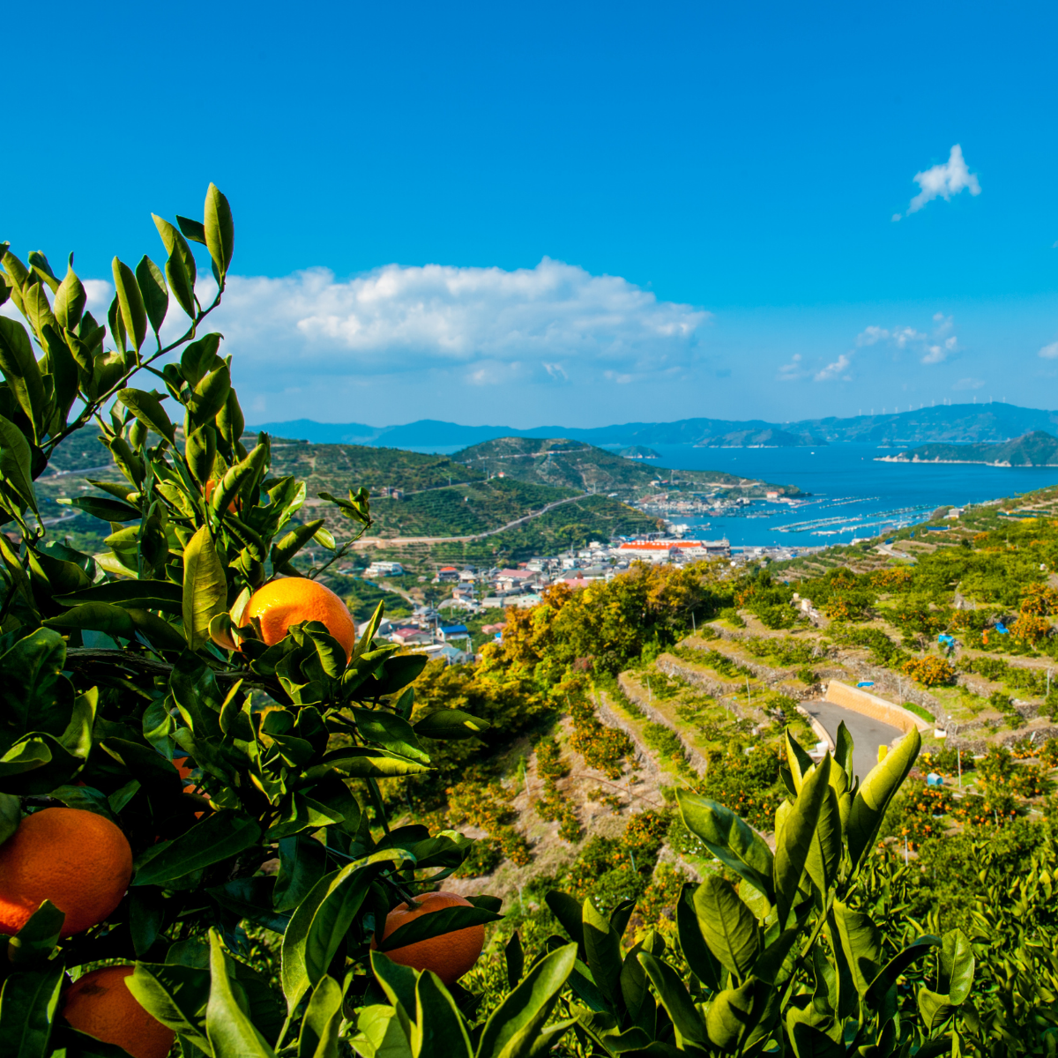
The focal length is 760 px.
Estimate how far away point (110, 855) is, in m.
0.40
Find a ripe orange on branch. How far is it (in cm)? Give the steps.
Location: (298, 609)
Endpoints: (248, 602), (353, 620)
Apparent span = √((353 − 248)² + (620 − 602)²) = 107 px
Actual span ≈ 7.3 cm
Depth = focal length × actual span ÷ apparent span = 760 × 7.3 ÷ 107 = 51.9 cm
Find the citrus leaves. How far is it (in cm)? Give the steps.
Location: (202, 587)
Endpoints: (197, 649), (204, 525)
Apparent span = √((204 − 197)² + (649 − 525)²) = 124 px
Actual span ≈ 7.2 cm
Depth = focal length × actual span ÷ apparent span = 760 × 7.2 ÷ 124 = 44.1 cm
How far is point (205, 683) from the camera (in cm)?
44.4
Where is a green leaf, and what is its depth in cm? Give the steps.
Location: (800, 835)
Endpoints: (778, 921), (823, 756)
Apparent span = √((823 − 778)² + (921 − 756)²) = 171 px
Actual span ≈ 8.5 cm
Depth = focal length × actual span ÷ apparent span = 760 × 8.5 ÷ 171 = 37.8 cm
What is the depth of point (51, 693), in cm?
38.7
